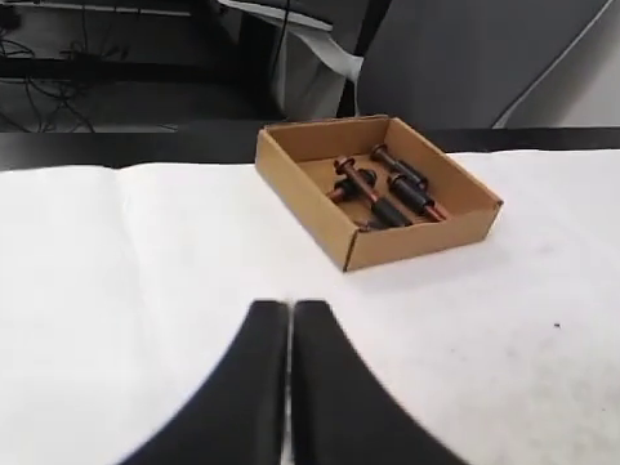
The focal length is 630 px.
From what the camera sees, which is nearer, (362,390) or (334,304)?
(362,390)

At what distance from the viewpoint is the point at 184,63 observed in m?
2.371

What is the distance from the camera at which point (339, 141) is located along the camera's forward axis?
599mm

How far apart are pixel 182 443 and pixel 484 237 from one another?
1.627 feet

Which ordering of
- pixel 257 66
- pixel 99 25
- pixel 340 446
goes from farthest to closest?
pixel 99 25, pixel 257 66, pixel 340 446

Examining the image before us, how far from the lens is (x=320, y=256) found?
48.0 cm

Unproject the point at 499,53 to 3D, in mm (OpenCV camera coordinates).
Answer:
(300, -284, 1005)

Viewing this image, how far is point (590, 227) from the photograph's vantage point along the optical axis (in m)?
0.601

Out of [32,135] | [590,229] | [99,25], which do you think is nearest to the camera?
[32,135]

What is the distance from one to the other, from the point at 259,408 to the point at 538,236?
530 mm

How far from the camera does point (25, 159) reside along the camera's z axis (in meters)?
0.505

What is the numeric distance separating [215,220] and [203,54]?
2247mm

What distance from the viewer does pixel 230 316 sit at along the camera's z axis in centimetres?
41.0

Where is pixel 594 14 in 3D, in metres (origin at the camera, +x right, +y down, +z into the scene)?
(0.392, -0.301, 0.880)

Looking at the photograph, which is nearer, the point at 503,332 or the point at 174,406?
the point at 174,406

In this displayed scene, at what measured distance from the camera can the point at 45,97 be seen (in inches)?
80.65

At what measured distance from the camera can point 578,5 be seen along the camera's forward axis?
0.904 m

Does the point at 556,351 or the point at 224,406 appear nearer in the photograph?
the point at 224,406

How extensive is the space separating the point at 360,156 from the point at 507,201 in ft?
0.471

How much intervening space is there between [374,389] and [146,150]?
1.632 ft

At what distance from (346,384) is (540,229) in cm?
53.3

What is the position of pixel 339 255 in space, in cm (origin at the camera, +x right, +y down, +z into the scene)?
(2.1, 1.7, 46.7)

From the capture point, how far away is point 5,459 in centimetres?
30.4
